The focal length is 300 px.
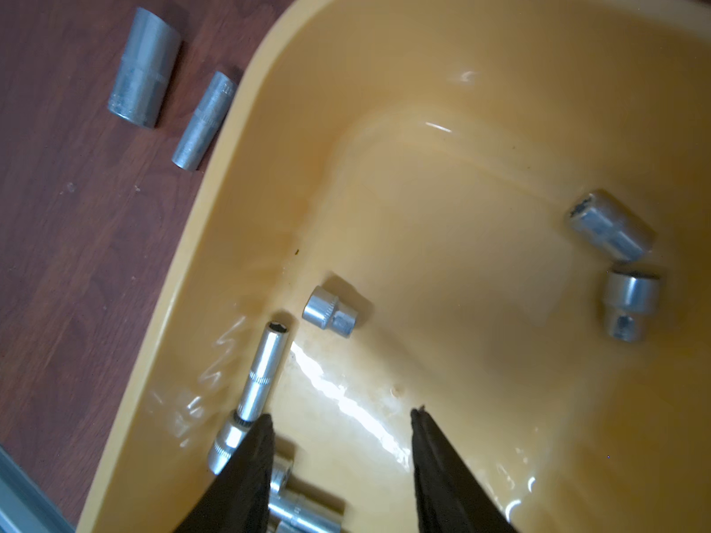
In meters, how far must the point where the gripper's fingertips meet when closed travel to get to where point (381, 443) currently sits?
0.06

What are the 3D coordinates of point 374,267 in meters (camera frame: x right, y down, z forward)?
(0.008, 0.000, 0.134)

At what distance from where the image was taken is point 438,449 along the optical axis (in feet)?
0.25

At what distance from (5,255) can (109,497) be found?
0.546 ft

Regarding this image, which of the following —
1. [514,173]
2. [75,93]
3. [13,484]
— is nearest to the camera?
[514,173]

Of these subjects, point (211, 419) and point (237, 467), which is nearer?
point (237, 467)

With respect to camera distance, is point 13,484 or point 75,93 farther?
point 13,484

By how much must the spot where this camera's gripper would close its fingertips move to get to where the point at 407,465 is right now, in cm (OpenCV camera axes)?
(2.5, 3.6, 4.5)

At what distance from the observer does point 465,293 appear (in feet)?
0.42

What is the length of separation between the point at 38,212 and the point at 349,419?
203mm

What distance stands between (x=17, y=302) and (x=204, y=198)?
0.622 feet

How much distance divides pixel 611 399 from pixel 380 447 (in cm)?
9.6

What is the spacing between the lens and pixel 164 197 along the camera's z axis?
152 mm

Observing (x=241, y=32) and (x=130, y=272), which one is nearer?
(x=241, y=32)

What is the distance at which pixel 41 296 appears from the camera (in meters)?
0.17

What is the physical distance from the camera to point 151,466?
11.0 cm

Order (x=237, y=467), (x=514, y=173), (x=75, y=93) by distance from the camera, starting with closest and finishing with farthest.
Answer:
1. (x=237, y=467)
2. (x=514, y=173)
3. (x=75, y=93)

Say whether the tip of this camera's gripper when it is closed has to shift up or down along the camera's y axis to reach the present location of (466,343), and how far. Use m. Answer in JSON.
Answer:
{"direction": "up", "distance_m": 0.019}

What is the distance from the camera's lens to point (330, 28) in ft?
0.25

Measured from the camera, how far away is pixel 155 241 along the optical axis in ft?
0.51

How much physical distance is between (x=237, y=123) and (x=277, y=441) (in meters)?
0.14

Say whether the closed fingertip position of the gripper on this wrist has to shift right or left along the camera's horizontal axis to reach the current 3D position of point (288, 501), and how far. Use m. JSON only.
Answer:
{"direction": "left", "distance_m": 0.031}

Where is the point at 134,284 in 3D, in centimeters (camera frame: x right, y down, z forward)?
(-11.9, 0.9, 15.9)

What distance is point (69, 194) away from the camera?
161 millimetres

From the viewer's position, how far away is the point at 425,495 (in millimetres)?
86

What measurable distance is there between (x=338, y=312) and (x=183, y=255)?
0.07 metres

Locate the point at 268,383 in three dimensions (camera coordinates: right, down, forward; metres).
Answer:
(-0.041, 0.052, 0.141)
